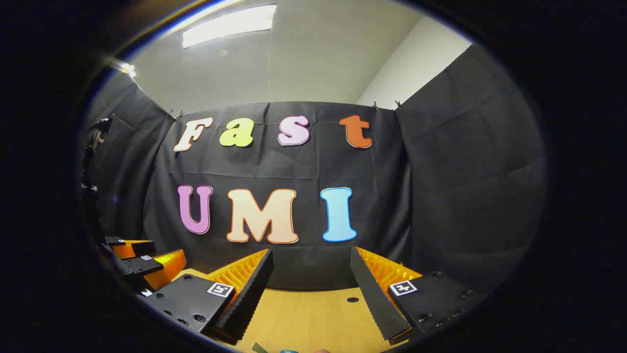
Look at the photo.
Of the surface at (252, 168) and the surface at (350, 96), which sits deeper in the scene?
The surface at (350, 96) is the farther one.

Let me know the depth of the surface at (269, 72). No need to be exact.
It's about 1777 mm away.

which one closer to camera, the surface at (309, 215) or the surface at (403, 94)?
Looks like the surface at (309, 215).

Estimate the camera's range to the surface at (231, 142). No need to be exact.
The surface at (231, 142) sits about 873 mm away.

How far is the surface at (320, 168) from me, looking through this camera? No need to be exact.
It's 864 mm away.

